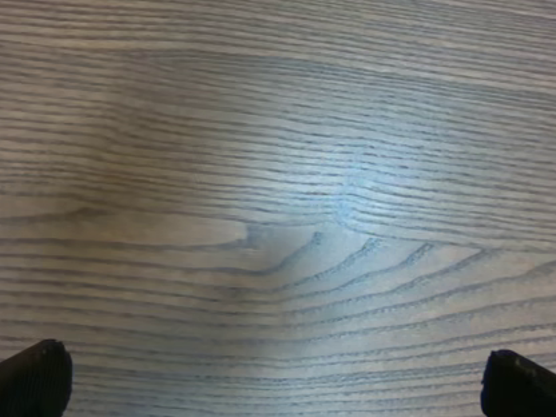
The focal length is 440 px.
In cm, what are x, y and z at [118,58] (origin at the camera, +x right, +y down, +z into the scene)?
(-8.2, -7.7, 22.3)

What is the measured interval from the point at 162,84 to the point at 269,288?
0.393 ft

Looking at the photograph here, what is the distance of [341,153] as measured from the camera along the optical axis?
0.234 meters

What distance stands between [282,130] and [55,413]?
0.171 m

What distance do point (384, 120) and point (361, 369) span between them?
136mm

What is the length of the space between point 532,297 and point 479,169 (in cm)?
8.0

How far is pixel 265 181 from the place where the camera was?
23.0cm

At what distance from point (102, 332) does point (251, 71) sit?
0.157 m

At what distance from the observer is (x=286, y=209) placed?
232 millimetres

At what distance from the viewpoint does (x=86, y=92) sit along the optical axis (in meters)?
0.222

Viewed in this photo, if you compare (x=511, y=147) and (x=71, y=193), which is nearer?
(x=71, y=193)

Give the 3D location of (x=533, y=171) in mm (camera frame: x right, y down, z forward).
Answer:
(145, -21, 244)

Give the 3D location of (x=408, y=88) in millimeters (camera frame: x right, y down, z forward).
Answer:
(71, -65, 237)

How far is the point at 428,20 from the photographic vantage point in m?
0.237

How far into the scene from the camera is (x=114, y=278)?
224 mm

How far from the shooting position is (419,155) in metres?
0.237

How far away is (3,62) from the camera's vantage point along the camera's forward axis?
218mm

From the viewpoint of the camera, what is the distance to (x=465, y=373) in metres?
0.242

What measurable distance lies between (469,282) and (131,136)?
0.199 metres
